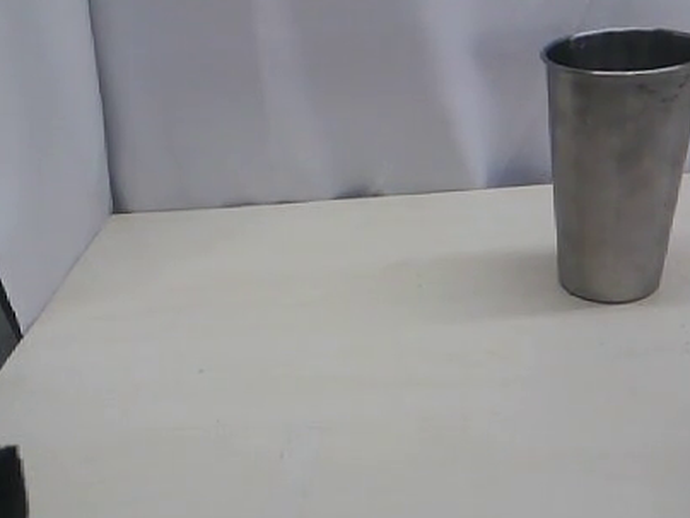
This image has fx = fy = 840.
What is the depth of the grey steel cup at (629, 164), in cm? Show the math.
Actual size ~ 16.0 cm
Opposite edges: (625, 29), (634, 299)
Size in the image = sqrt((634 - 625)**2 + (299 - 29)**2) = 270 px
Distance = focal length * actual size / size in the image = 840 * 16.0 / 270 = 49.8 cm
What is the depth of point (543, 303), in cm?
52.5
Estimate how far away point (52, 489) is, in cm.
42.1
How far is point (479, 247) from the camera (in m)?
0.598
